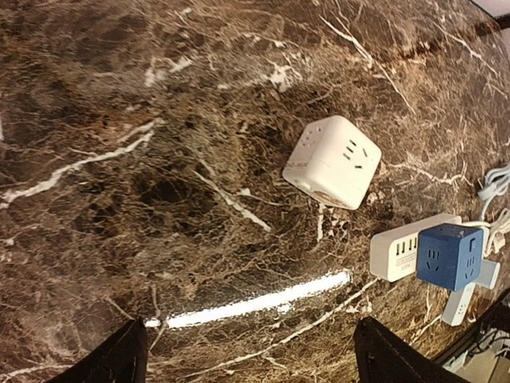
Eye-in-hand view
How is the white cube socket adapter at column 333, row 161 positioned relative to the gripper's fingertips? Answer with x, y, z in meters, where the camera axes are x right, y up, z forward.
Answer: (0.060, 0.077, 0.102)
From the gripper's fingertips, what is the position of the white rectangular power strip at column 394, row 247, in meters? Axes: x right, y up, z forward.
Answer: (0.151, -0.004, 0.164)
